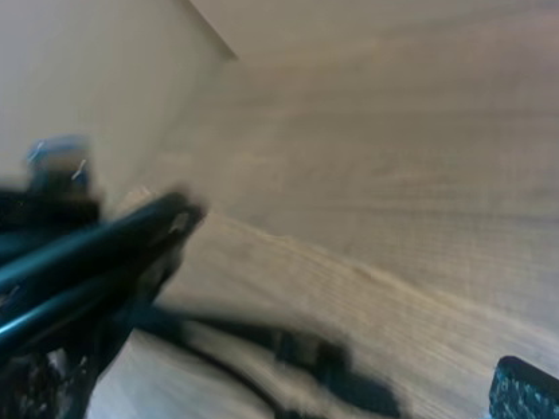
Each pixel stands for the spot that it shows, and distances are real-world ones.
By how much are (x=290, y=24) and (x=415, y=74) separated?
0.327m

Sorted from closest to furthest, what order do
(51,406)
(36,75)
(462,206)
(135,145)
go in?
(51,406) < (462,206) < (36,75) < (135,145)

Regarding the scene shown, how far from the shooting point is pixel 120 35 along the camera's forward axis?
914mm

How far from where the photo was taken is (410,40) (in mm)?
639

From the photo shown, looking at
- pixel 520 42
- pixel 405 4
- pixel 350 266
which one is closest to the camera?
pixel 350 266

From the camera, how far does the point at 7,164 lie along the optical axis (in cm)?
84.6

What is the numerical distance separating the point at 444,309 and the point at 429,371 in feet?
0.180

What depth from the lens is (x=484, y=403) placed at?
0.315 metres

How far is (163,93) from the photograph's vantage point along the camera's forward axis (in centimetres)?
99.2

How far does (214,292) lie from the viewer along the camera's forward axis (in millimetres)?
583

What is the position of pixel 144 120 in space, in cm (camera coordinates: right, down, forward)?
(-30.3, -20.0, 98.1)

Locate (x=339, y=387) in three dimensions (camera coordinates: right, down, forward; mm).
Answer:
(54, 162, 394)

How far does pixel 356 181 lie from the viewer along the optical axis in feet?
1.760

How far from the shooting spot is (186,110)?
1.026m

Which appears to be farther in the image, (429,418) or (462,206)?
(462,206)

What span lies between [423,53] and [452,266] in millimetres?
344

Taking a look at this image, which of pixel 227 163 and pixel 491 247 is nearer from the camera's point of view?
pixel 491 247

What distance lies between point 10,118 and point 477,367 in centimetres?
88.6

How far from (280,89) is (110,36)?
388 millimetres

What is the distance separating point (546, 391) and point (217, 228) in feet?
1.994

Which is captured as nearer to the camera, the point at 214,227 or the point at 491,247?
the point at 491,247

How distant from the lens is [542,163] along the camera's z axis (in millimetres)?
397

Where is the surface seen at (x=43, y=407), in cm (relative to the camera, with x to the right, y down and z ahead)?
(-4.7, 4.0, 8.6)
